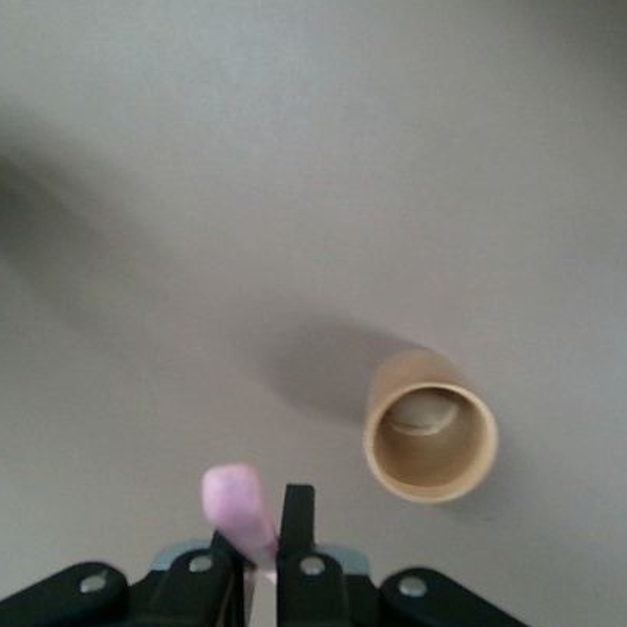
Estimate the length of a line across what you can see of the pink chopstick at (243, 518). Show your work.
Real size: about 1.1 cm
Edge pixels: (214, 527), (270, 511)
Size in the image = sqrt((270 - 214)^2 + (527 - 511)^2) = 58 px
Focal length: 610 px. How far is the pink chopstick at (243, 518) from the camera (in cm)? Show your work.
Depth = focal length * real size / size in the image = 610 * 1.1 / 58 = 11.6 cm
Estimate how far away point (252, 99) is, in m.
0.501
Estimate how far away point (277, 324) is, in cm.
51.9
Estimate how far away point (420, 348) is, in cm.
50.9
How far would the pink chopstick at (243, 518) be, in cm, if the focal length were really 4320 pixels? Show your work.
Depth = focal length * real size / size in the image = 4320 * 1.1 / 58 = 81.9 cm
